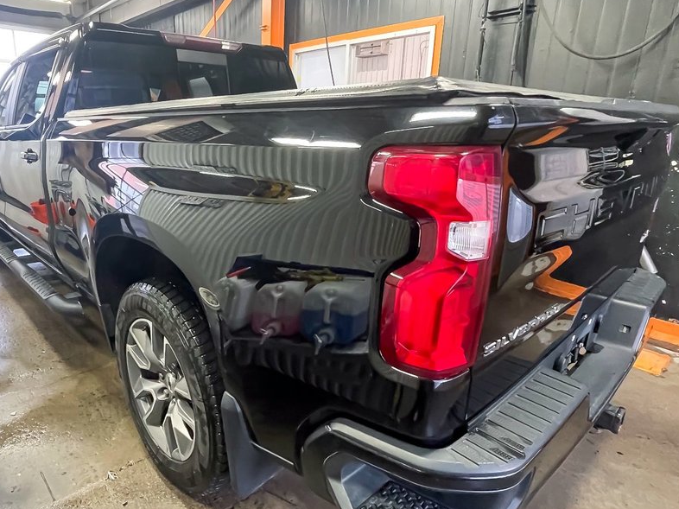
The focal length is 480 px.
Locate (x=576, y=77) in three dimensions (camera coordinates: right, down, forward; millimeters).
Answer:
(1814, -1356, 3890)

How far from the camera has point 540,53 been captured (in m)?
4.07

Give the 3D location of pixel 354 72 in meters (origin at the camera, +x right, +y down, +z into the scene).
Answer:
(0.16, -2.14, 5.75)

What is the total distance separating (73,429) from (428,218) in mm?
1975

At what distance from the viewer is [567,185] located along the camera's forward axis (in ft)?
3.58

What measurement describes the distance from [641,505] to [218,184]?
194cm

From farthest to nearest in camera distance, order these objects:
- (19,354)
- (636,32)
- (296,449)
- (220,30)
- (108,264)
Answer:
(220,30), (636,32), (19,354), (108,264), (296,449)

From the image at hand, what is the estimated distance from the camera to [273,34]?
20.3ft

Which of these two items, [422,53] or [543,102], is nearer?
[543,102]

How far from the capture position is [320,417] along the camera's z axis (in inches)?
42.1

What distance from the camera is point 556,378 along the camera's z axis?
4.22 feet

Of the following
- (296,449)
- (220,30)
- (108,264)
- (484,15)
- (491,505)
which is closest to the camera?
(491,505)

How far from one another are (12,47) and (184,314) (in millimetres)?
13929

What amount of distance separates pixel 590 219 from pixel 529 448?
0.62 metres

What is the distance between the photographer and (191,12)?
8357 millimetres

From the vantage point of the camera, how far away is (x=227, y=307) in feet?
3.98

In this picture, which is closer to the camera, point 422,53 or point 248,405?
point 248,405

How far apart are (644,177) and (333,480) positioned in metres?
1.41

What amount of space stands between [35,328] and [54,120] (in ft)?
5.18

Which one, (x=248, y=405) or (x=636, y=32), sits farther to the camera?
(x=636, y=32)

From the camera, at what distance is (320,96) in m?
1.04

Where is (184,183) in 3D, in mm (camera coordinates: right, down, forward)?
(-439, -199, 1327)

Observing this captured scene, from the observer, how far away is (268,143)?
1.10 metres
